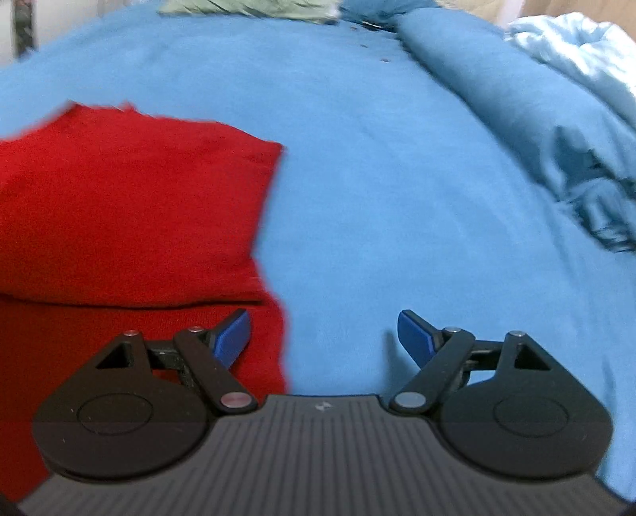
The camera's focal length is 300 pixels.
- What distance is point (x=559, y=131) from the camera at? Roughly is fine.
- 0.28 m
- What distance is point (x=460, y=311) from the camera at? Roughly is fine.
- 0.17 m
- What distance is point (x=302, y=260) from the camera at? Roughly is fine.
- 0.18 m
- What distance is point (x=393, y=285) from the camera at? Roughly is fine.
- 0.17 m
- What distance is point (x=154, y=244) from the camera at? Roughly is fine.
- 0.16 m
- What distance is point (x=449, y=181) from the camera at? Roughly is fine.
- 0.27 m
